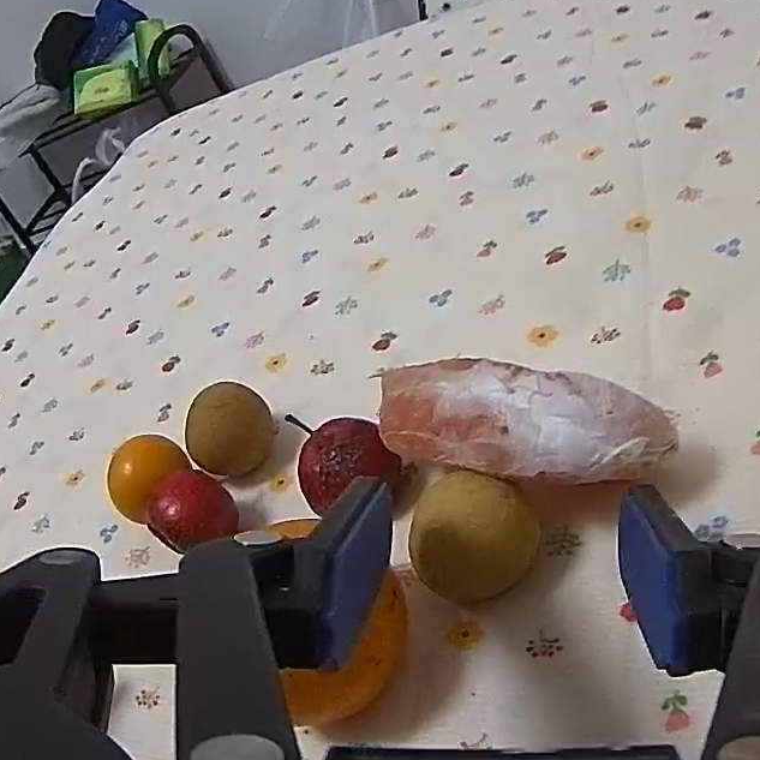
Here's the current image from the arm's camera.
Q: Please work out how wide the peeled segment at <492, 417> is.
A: 2.2 cm.
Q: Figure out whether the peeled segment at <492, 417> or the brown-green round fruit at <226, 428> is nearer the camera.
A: The peeled segment.
